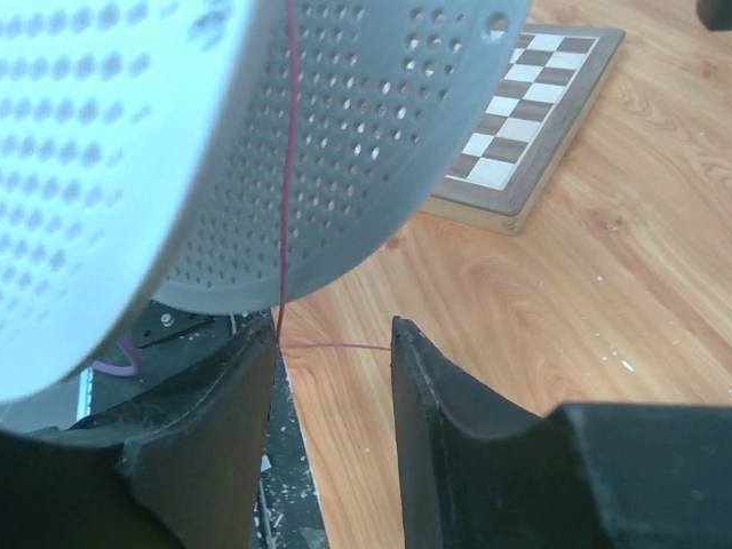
Seen from the camera, pixel (468, 359) lies at a depth of 0.339 metres.
The camera's distance to pixel (172, 432) comes out to 0.067 metres.
In this image, the depth of pixel (725, 162) is roughly 0.401 metres.
The real-world distance between pixel (103, 419) and pixel (468, 359) is approximately 0.288 metres.
From the camera's viewpoint, the closer of pixel (103, 419) and pixel (419, 305) is pixel (103, 419).
From the lens, pixel (215, 515) is about 0.084 metres away.
Measured in 3D, the distance from pixel (172, 432) to pixel (725, 162) is 0.472 metres.
